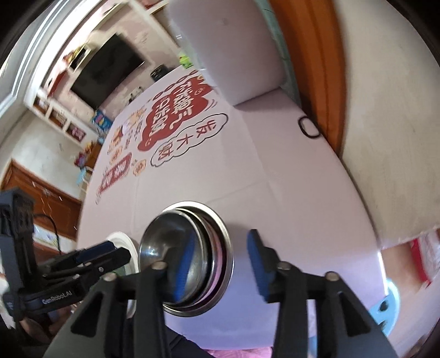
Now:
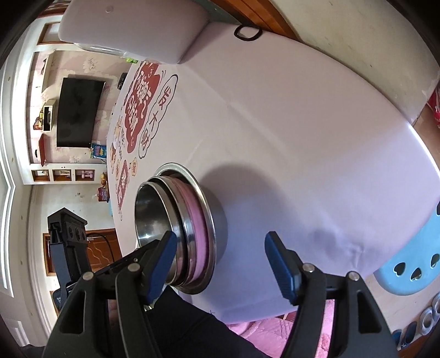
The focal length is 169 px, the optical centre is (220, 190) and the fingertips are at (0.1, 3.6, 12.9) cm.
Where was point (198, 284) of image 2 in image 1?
[199, 308]
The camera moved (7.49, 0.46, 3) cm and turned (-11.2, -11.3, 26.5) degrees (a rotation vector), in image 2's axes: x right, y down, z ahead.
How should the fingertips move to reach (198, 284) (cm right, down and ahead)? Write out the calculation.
In image 1: (199, 308)
Lens distortion: too large to triangulate
Depth by eye: about 14.2 cm
Right of the camera: about -2.1 cm
Down from the camera: about 9.0 cm
From the fingertips = (right, down, depth) - fingertips = (-2.1, 9.0, 14.2) - (0.1, 3.6, 12.9) = (-2.2, 5.4, 1.3) cm
Between the fingers? no
